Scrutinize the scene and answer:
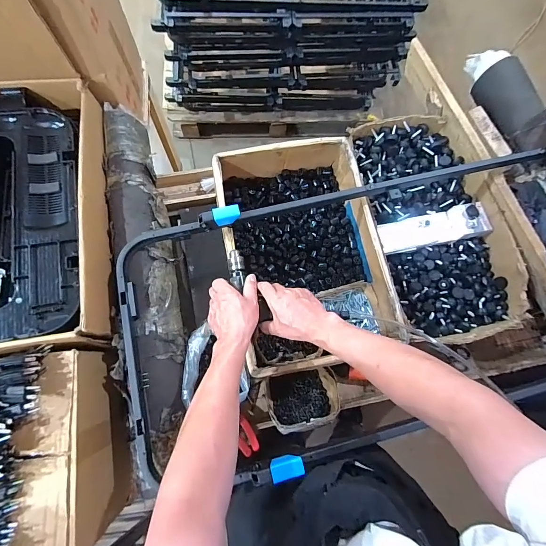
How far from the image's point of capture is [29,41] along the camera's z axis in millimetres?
609

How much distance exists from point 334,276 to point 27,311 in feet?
2.185

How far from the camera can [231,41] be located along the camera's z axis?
1.328 meters

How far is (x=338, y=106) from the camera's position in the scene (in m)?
1.646

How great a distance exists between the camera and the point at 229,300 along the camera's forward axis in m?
0.588

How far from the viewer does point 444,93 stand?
0.863 m

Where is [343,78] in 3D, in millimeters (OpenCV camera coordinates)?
(337, -941, 1516)

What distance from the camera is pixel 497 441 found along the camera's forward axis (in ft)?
1.126

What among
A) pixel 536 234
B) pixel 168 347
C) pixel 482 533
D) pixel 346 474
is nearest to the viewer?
pixel 482 533

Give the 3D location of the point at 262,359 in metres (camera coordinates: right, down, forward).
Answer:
(-0.025, 0.195, 0.737)

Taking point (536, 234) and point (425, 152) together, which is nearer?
point (536, 234)

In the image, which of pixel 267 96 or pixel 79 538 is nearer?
pixel 79 538

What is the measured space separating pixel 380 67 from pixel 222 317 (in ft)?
5.341

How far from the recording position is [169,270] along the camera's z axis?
2.301 feet

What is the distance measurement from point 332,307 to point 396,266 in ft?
0.638

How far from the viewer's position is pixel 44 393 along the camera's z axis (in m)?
0.571

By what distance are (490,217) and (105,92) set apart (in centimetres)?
101.2

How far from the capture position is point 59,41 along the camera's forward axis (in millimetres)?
611

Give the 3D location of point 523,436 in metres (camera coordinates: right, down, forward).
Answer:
(0.256, 0.167, 0.341)

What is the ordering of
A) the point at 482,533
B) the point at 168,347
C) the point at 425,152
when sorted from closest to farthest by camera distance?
1. the point at 482,533
2. the point at 168,347
3. the point at 425,152

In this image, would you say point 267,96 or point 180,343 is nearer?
point 180,343

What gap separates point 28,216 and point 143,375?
385 mm

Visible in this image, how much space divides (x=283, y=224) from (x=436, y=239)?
0.422 meters
